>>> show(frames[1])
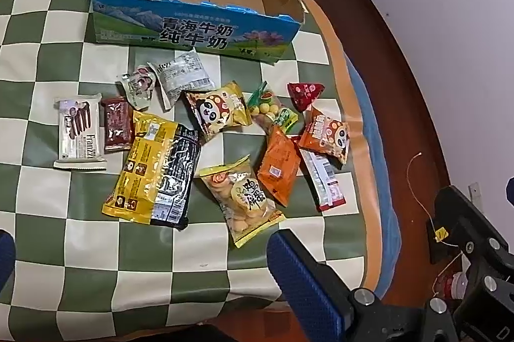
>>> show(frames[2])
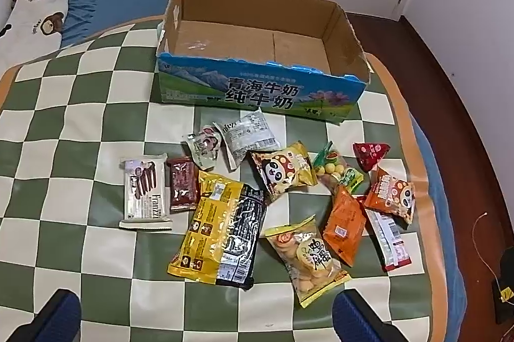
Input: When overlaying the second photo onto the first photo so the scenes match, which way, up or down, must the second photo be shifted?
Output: up
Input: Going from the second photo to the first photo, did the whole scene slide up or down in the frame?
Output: up
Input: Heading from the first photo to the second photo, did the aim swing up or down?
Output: up
